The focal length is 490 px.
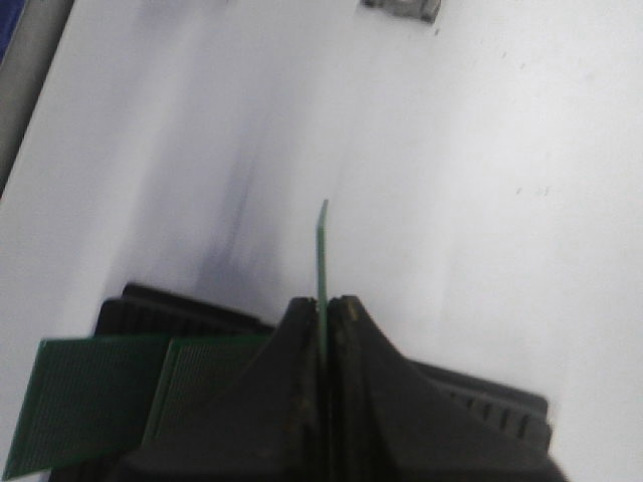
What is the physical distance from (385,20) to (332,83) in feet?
0.194

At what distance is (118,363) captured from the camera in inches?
10.01

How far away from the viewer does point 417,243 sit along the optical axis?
314mm

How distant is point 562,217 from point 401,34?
0.534 feet

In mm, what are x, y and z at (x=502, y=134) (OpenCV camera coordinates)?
(118, -55, 323)

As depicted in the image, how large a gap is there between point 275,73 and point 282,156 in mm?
62

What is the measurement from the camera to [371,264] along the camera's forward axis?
31.4cm

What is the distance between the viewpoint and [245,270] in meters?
0.322

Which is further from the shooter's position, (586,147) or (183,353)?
(586,147)

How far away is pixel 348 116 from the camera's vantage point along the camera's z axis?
1.107 ft

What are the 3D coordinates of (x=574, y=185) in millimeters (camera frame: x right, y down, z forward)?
(157, -21, 310)

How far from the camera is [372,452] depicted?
0.222ft

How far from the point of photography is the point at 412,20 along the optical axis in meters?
0.346

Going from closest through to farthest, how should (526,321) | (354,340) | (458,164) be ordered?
(354,340)
(526,321)
(458,164)

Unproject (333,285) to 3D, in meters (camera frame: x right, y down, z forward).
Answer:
(0.007, 0.043, 0.314)

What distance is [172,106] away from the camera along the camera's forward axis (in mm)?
353

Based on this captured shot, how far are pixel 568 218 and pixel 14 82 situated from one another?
378 mm

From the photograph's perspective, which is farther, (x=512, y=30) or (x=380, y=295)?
(x=512, y=30)

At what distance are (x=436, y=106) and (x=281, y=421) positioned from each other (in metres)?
0.296

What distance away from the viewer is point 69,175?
350mm

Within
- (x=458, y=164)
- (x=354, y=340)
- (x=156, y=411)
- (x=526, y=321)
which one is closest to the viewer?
(x=354, y=340)

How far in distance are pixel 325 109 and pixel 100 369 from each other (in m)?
0.209
